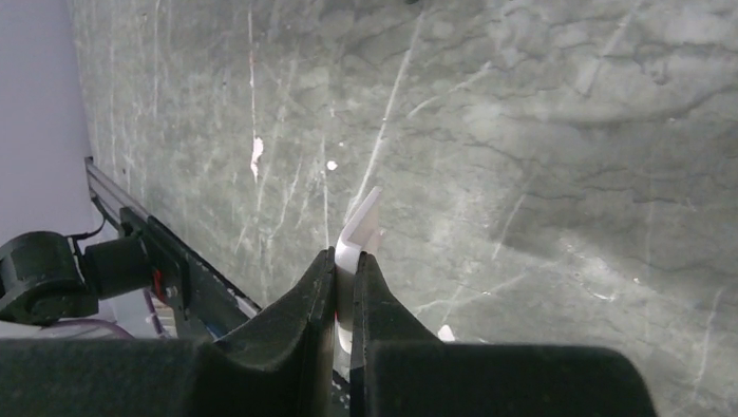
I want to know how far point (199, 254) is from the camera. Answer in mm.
435 mm

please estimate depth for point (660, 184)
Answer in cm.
13.6 cm

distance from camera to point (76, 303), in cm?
44.9 cm

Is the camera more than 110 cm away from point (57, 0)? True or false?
False

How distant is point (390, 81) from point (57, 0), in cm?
65.6 cm

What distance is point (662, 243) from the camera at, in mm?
139 mm

